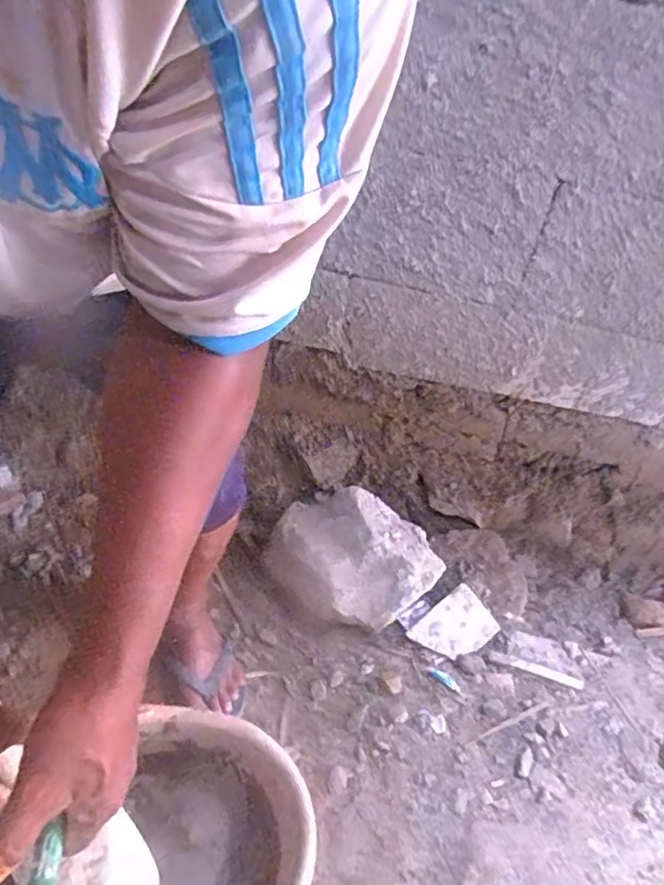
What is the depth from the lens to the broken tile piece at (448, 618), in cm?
101.7
